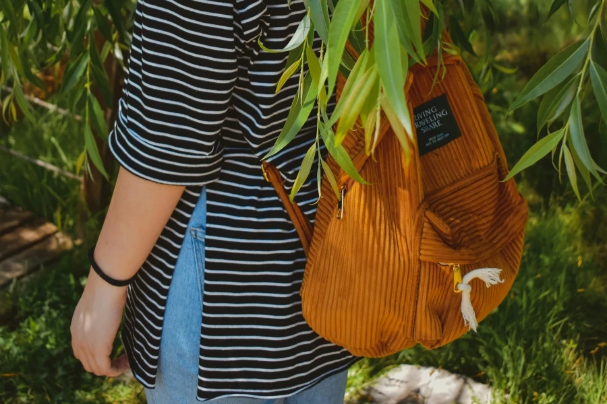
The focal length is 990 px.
How far away does the black hair tie bracelet at (104, 275) sit from the point where this was shot?
roughly 123cm

How far away does the corduroy backpack at (415, 225) sit from the point where this was shot?
roughly 118cm

How far away does the white tassel at (467, 289) sit from the point where this was shot?
roughly 120cm

How far away does the point at (397, 326) sit from the point where this was shot?
roughly 122cm

How far away does the point at (428, 137) sit from the point where this was shot?
roughly 122cm

How far away does the point at (284, 261) sit from the point where this was shot?
roughly 125cm

What's the distance from my viewpoint to the point at (427, 280)?
roughly 120cm

If you stretched a string from the white tassel at (467, 289) straight to the point at (397, 326), how long would it be?
roughly 10cm

